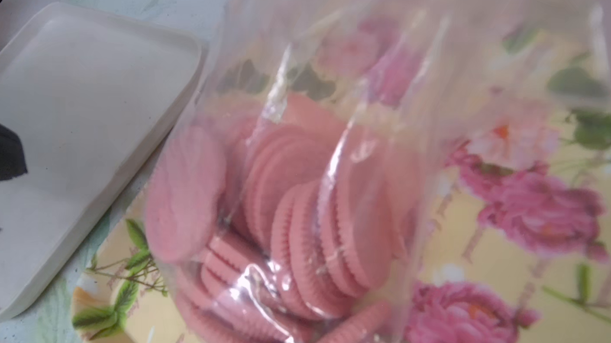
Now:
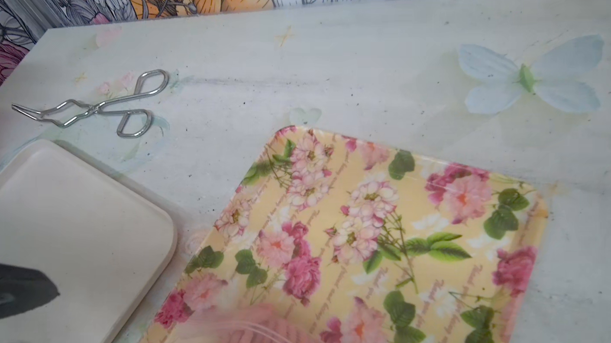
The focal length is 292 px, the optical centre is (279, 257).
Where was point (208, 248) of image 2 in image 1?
[247, 61]
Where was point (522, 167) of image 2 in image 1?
out of view
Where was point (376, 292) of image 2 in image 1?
[531, 76]
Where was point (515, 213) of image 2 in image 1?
out of view
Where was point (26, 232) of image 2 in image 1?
[33, 99]
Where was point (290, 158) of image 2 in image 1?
out of view
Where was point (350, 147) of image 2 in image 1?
out of view
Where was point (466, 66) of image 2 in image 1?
out of view
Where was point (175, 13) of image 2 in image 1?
out of view
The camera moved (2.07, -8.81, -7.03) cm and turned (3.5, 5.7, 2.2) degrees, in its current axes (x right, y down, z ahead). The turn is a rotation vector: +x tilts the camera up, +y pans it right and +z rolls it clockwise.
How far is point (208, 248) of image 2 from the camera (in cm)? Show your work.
Match in image 1: (247, 61)
Lens distortion: small, but non-square pixels can throw off triangulation
Depth by eye: about 24.6 cm
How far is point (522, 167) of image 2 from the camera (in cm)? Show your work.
Match in image 1: out of view, so can't triangulate
Depth by eye: about 21.7 cm
